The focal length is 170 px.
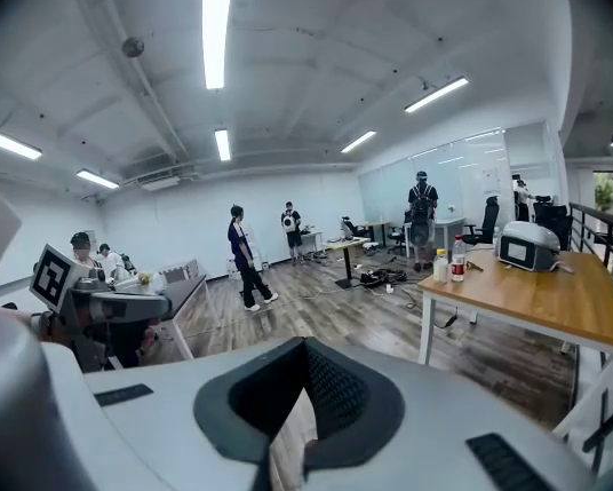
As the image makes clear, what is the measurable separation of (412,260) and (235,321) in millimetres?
3505

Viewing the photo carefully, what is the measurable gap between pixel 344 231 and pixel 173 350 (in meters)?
5.443

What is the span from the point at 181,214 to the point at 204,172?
52.68 inches

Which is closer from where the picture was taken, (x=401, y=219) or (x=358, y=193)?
(x=401, y=219)

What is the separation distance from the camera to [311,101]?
3173mm

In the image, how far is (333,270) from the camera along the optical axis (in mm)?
3680

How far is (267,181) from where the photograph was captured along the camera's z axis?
16.307 feet

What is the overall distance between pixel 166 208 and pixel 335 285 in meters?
4.870

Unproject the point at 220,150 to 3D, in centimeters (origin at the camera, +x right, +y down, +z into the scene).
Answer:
(-164.4, -182.2, 291.1)

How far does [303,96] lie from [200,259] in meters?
4.747

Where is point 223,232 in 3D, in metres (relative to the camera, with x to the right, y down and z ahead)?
(-2.342, -0.367, 4.649)

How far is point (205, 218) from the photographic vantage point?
14.596ft

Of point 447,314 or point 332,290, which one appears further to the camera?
point 332,290

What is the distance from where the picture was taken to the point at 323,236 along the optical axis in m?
5.640

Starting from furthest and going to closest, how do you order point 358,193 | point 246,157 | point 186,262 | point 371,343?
1. point 358,193
2. point 246,157
3. point 186,262
4. point 371,343

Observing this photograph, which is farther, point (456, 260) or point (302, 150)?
point (302, 150)

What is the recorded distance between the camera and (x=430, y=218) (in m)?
2.658

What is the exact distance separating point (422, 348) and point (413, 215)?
102.52 inches

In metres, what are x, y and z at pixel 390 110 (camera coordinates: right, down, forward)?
(2.064, -3.372, 3.458)

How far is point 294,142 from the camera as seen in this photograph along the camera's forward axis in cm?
475.0

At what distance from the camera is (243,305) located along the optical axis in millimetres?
2791

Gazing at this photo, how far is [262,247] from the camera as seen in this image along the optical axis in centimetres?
505.0

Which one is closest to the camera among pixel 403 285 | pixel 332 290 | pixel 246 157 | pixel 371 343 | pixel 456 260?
pixel 456 260
